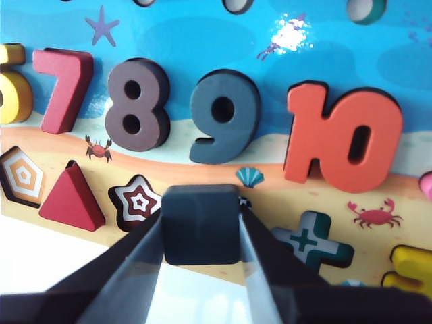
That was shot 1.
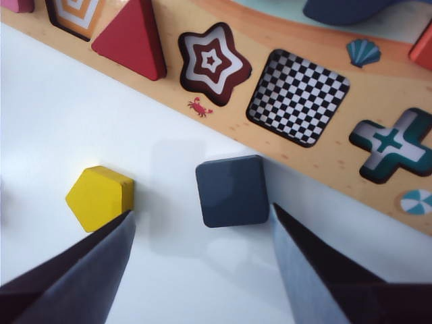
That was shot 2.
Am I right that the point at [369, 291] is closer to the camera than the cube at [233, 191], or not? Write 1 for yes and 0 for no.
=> 1
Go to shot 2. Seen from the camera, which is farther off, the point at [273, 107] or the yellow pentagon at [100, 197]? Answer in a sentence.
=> Between the point at [273, 107] and the yellow pentagon at [100, 197], the greater distance from the camera belongs to the yellow pentagon at [100, 197].
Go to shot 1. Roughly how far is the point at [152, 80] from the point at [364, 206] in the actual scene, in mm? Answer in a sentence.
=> The Euclidean distance from the point at [152, 80] to the point at [364, 206] measures 99 mm.
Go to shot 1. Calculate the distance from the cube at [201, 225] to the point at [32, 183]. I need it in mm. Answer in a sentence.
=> The distance from the cube at [201, 225] to the point at [32, 183] is 112 mm.
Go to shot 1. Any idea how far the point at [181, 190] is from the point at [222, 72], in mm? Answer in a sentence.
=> As the crow flies, the point at [181, 190] to the point at [222, 72] is 50 mm.
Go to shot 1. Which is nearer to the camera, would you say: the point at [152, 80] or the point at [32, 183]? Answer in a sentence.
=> Between the point at [152, 80] and the point at [32, 183], the one closer to the camera is the point at [152, 80].
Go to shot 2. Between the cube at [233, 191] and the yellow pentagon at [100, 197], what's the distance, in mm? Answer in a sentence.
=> The 3D distance between the cube at [233, 191] and the yellow pentagon at [100, 197] comes to 72 mm.
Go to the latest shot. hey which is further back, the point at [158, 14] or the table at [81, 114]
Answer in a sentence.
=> Comparing how far the point at [158, 14] and the table at [81, 114] are from the camera, the farther is the table at [81, 114].
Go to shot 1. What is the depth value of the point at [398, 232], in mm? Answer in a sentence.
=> Judging by eye, the point at [398, 232] is 122 mm from the camera.
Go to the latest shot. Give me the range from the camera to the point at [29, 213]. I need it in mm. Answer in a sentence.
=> The point at [29, 213] appears at a camera distance of 192 mm.
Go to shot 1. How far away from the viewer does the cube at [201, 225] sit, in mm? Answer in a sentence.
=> The distance from the camera to the cube at [201, 225] is 126 mm.
